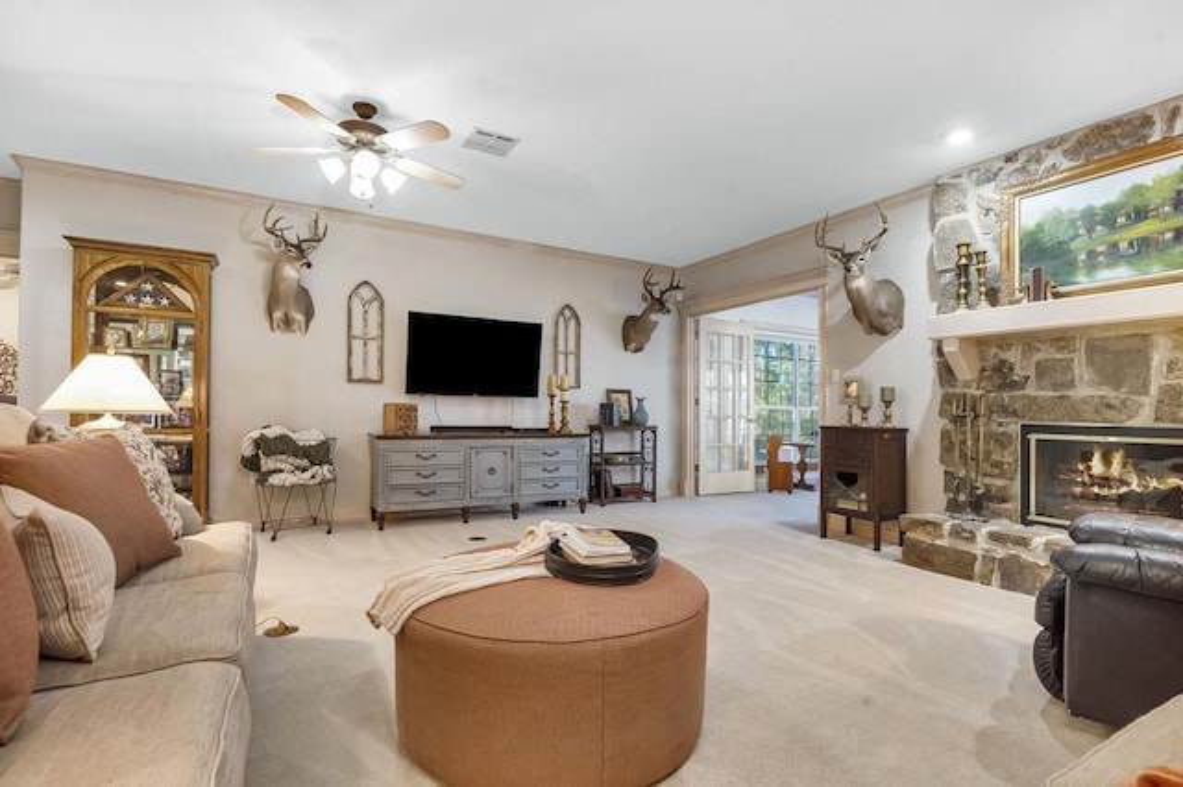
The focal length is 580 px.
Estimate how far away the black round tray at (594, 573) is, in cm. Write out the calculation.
Opposite edges: (544, 557), (659, 557)
Actual span ≈ 34.0 cm
Span in pixels = 659 - 544 = 115 px
Distance from the camera = focal length · actual span / span in pixels = 580 · 34.0 / 115 = 171.5 cm
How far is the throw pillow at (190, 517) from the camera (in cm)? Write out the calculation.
Opposite edges: (178, 493), (186, 536)
Actual span ≈ 17.6 cm
Span in pixels = √((186 - 178)² + (536 - 493)²) = 44 px
Distance from the camera = focal length · actual span / span in pixels = 580 · 17.6 / 44 = 232.0 cm
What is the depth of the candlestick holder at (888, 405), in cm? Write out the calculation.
Opposite edges: (887, 385), (887, 426)
Actual span ≈ 29.8 cm
Span in pixels = 426 - 385 = 41 px
Distance from the camera = focal length · actual span / span in pixels = 580 · 29.8 / 41 = 421.6 cm
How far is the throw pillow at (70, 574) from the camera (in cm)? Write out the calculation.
Opposite edges: (50, 505), (87, 662)
Actual span ≈ 31.8 cm
Span in pixels = √((87 - 50)² + (662 - 505)²) = 161 px
Distance from the camera = focal length · actual span / span in pixels = 580 · 31.8 / 161 = 114.6 cm
